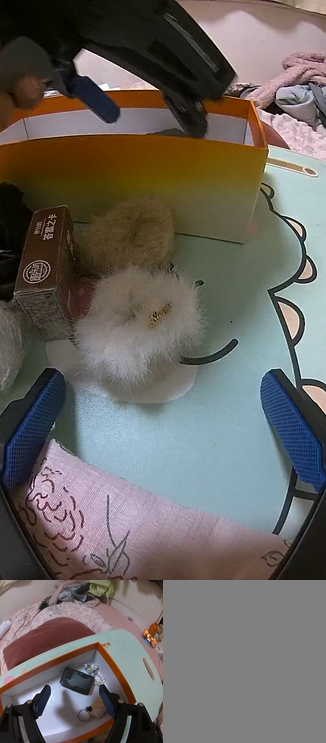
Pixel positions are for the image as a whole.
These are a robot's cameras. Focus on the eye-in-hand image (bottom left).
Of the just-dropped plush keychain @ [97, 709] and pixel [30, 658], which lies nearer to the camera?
The just-dropped plush keychain @ [97, 709].
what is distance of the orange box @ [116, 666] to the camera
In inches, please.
Roughly 4.5 in.
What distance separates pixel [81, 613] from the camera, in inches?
Roughly 18.9 in.
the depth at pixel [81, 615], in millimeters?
Roughly 470 mm.
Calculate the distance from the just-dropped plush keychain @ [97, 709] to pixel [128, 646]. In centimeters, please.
Roughly 22.0 cm.
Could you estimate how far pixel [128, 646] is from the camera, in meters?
Roughly 0.227 m.
